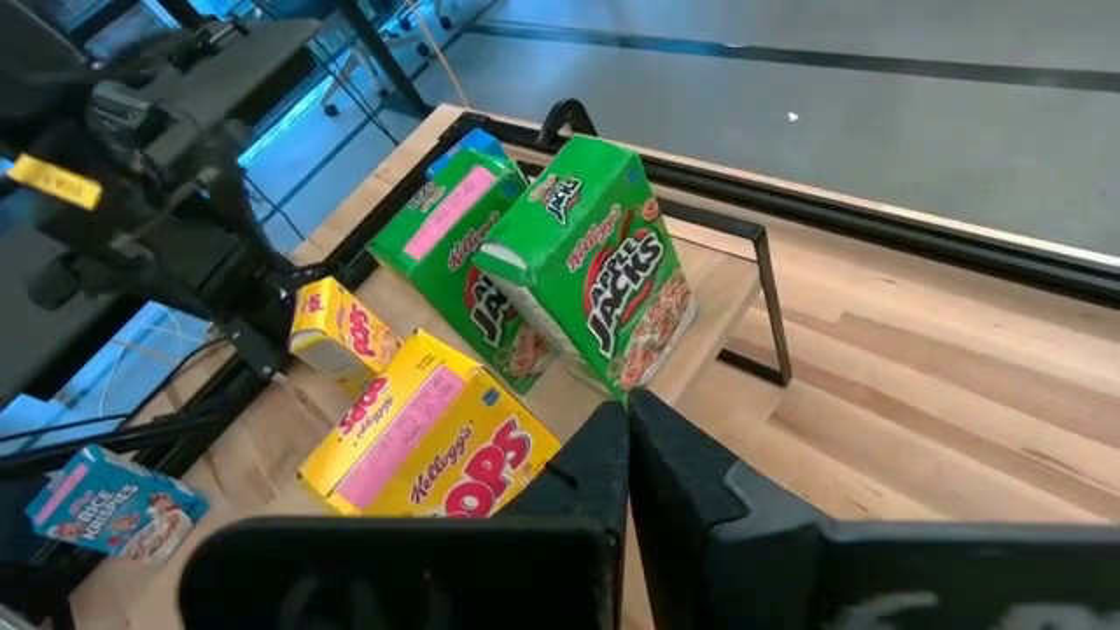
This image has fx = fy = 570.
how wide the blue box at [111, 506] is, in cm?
8.5 centimetres.
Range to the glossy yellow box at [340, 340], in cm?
51.2 centimetres.
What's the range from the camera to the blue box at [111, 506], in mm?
535 millimetres.
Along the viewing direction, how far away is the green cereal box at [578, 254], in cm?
23.7 centimetres.
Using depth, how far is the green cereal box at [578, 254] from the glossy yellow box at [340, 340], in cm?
35.1 centimetres.
